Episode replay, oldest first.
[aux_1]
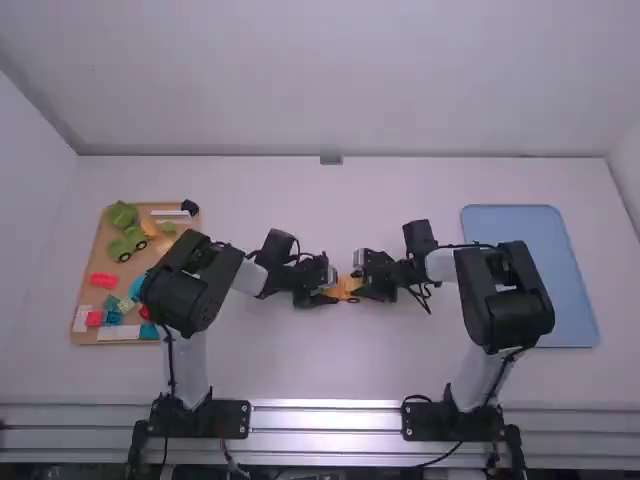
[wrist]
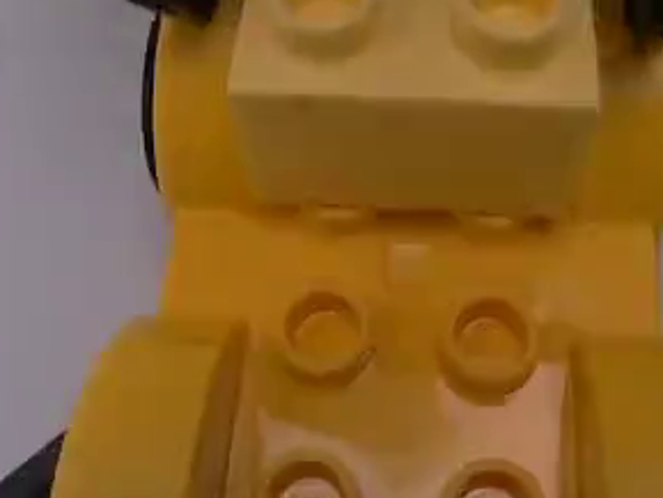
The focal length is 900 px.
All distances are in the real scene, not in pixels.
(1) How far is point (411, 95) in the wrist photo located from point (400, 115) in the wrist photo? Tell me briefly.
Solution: I get 0.3 cm.
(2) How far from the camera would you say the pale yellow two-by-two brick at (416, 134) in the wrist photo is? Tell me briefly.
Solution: Depth: 8.4 cm.
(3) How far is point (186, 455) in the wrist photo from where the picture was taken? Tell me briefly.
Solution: Approximately 7.5 cm.
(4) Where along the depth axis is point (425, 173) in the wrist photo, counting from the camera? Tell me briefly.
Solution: It's roughly 8.9 cm from the lens.
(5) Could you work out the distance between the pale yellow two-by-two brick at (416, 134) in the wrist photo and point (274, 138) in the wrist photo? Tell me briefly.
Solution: Around 1.4 cm.
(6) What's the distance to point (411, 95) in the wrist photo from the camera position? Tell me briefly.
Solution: Its depth is about 8.0 cm.
